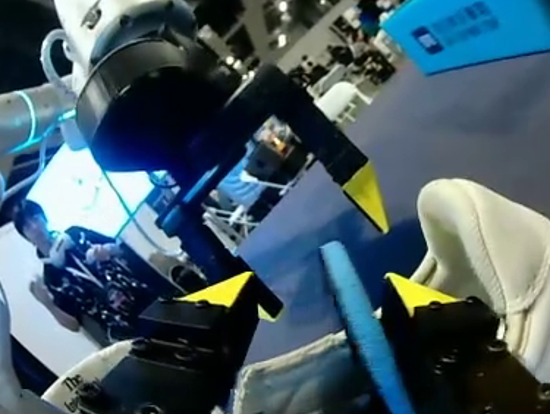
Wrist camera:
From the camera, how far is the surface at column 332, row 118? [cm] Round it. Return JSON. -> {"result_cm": 193}
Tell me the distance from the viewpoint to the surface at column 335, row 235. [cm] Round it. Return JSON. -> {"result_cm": 42}
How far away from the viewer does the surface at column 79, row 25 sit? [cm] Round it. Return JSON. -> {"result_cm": 16}
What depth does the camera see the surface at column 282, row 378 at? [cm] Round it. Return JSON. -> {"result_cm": 11}
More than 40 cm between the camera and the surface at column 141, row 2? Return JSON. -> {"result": false}
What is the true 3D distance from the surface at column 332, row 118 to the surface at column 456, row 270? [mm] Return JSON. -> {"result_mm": 1944}
